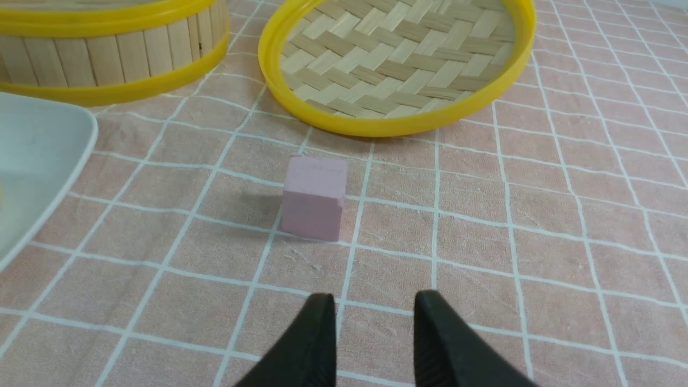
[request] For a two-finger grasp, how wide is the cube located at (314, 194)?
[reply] 1.3 inches.
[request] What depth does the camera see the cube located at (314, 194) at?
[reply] 10.3 inches.
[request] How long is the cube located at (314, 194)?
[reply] 1.9 inches.
